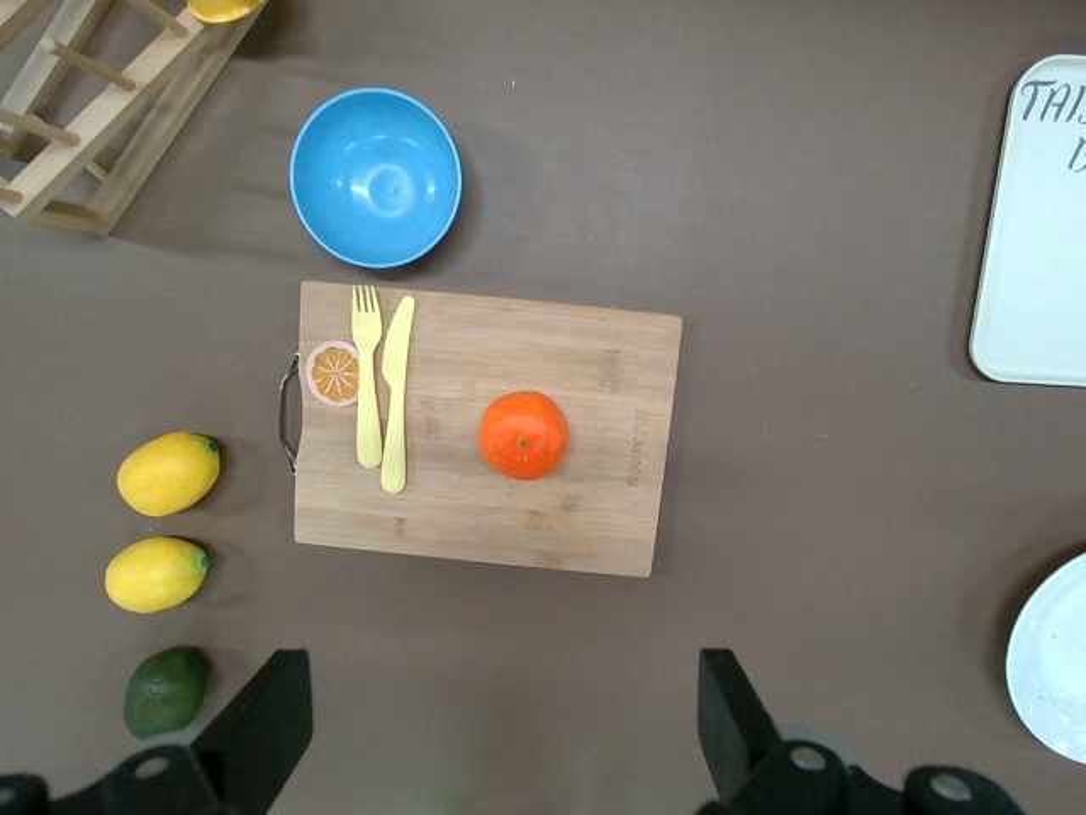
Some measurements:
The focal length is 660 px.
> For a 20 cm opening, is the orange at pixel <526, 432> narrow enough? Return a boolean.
true
